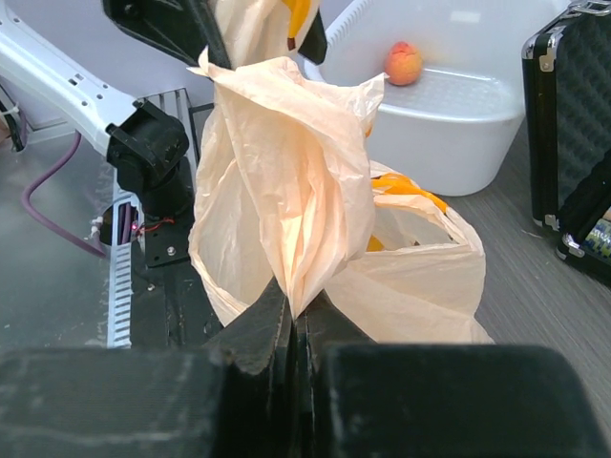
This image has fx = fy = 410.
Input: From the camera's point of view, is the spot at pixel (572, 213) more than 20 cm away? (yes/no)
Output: Yes.
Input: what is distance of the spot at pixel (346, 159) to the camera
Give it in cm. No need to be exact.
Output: 9
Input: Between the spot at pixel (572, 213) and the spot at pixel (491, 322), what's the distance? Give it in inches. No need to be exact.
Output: 6
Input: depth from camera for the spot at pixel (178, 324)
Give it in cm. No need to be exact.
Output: 46
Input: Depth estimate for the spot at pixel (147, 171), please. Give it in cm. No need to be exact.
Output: 47
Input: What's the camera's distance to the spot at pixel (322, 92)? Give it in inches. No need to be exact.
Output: 4
